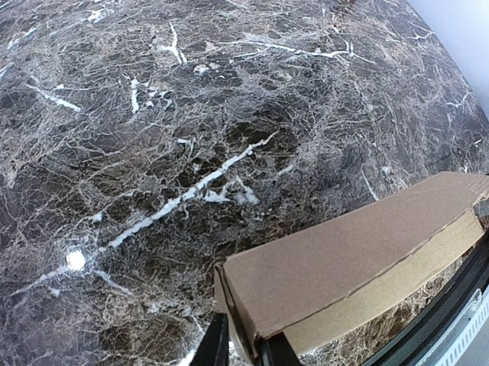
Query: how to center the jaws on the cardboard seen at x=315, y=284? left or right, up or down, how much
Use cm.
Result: That's 2.6 cm to the right and 1.8 cm up.
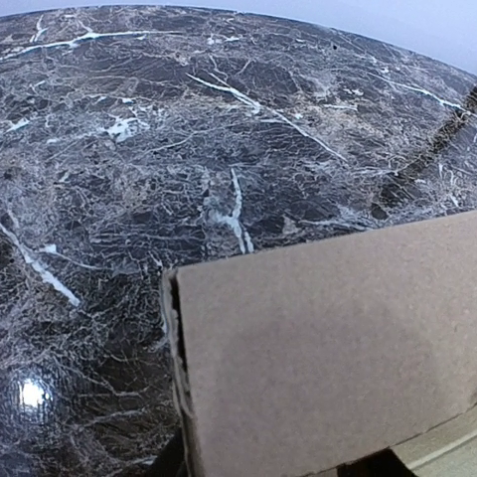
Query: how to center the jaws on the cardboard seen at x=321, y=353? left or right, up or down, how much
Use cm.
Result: That's 0.7 cm to the right and 4.4 cm up.
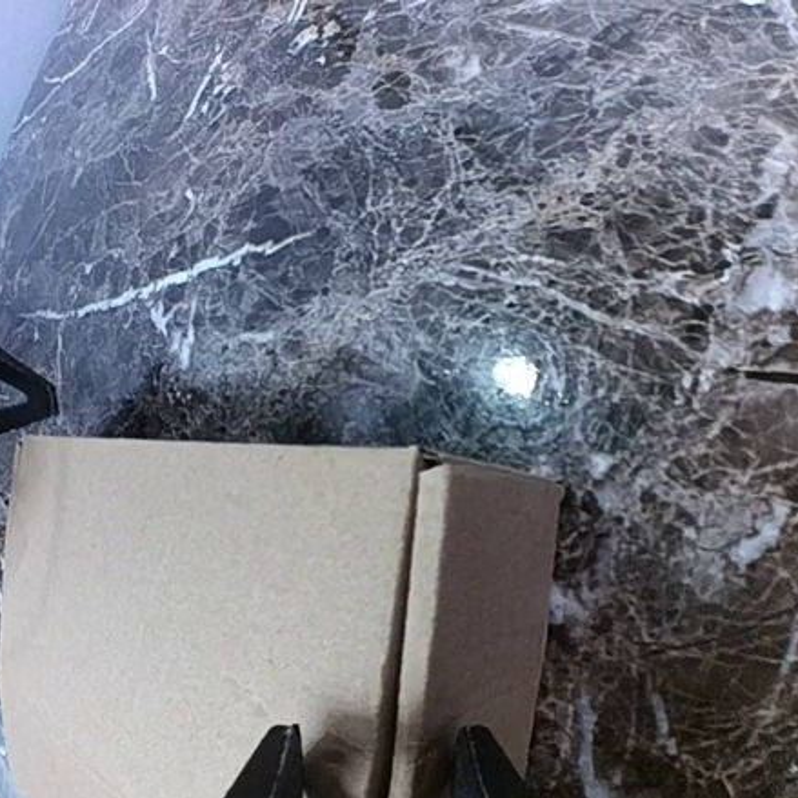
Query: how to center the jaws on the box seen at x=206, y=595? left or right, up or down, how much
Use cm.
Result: That's 3.4 cm to the left and 1.0 cm up.
